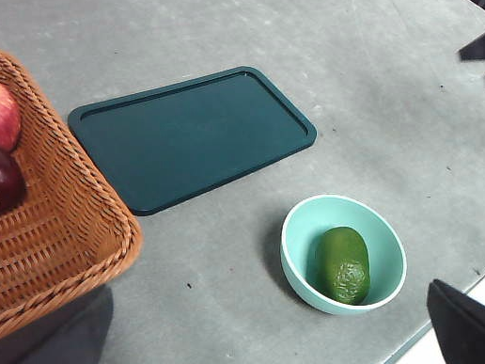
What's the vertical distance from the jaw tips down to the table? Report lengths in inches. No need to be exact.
Around 10 inches
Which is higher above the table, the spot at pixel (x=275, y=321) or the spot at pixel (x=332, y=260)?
The spot at pixel (x=332, y=260)
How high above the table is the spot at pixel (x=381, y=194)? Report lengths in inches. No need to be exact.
Around 0 inches
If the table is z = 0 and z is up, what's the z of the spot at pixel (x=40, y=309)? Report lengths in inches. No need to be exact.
Around 2 inches
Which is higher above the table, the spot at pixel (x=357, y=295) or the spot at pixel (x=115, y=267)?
The spot at pixel (x=115, y=267)
